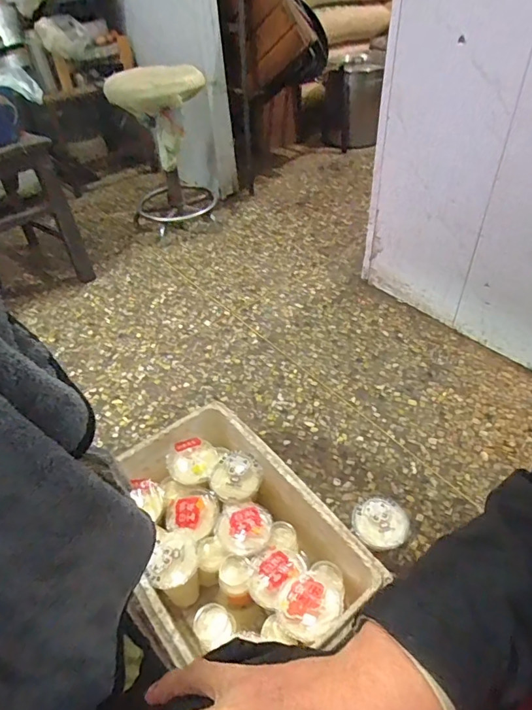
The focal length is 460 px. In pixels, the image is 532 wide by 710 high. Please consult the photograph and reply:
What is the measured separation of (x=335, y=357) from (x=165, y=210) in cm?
102.7

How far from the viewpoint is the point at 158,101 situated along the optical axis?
1446 mm

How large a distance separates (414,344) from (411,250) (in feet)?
0.840

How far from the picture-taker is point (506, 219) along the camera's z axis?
1075 millimetres

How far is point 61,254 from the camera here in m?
1.720

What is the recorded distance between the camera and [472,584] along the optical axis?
281 mm

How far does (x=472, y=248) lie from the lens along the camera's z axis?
1.152 m

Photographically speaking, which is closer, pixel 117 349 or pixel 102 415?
pixel 102 415

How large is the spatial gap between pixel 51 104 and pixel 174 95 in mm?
919

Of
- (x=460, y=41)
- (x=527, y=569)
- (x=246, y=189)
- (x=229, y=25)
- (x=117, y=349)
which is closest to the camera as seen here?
(x=527, y=569)

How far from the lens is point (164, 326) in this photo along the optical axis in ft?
4.564

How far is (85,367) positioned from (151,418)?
29.5 cm

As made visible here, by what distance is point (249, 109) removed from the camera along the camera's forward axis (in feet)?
6.089

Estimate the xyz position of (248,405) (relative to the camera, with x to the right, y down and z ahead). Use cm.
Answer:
(-4.4, 12.3, 114.0)

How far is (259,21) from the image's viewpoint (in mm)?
1554

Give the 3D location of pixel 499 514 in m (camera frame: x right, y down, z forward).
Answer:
(0.165, 0.112, 0.328)

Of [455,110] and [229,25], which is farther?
[229,25]

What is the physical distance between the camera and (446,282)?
123.0cm

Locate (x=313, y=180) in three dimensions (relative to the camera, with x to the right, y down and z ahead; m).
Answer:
(0.203, -0.748, 1.996)

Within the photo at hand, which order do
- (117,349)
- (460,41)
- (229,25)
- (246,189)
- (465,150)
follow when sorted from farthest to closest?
(246,189)
(229,25)
(117,349)
(465,150)
(460,41)

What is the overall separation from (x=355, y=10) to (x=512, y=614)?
2.702 metres

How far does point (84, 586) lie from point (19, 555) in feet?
0.200
